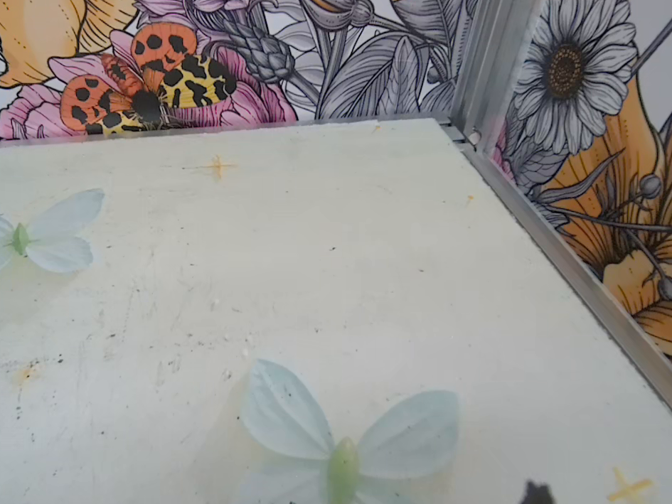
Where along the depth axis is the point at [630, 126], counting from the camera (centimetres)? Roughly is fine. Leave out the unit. 34
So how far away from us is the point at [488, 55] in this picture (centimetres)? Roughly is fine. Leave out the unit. 44
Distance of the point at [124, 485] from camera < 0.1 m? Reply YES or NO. NO
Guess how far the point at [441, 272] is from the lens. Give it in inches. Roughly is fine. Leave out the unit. 12
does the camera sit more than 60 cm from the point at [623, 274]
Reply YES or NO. NO
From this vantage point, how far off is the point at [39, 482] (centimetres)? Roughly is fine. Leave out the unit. 19
